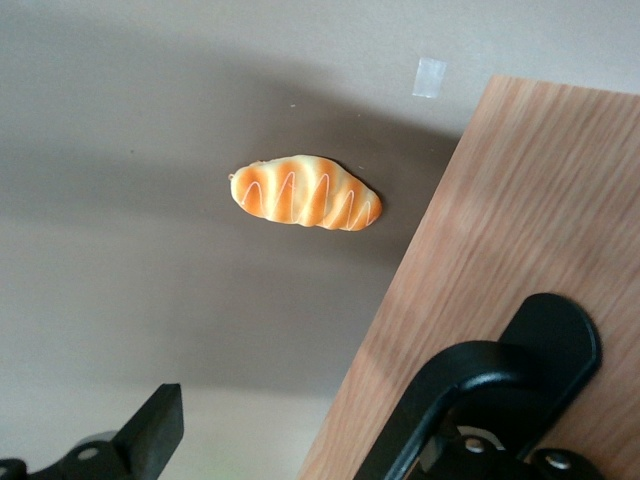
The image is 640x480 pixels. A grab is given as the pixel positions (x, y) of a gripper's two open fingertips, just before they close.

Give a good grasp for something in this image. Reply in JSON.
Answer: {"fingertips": [[301, 229], [319, 143]]}

